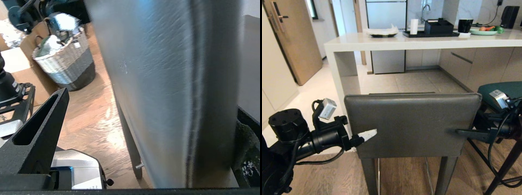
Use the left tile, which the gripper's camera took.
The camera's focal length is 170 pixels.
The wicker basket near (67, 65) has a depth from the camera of 1.22 m.
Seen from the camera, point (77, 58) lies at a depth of 1.27 m.
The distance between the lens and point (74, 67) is 1.27 m.
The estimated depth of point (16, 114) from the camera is 0.53 m.
